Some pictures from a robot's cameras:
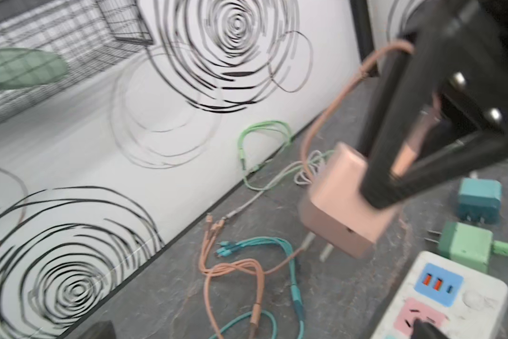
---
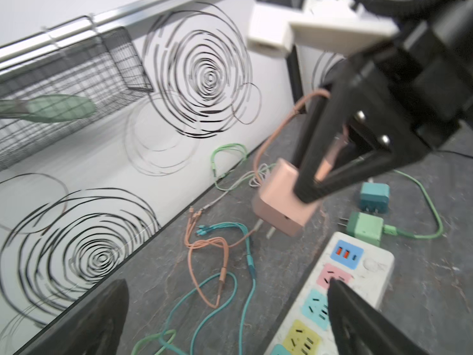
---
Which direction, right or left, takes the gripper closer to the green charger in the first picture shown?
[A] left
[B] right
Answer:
[B]
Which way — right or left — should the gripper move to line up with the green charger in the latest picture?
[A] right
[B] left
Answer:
[A]
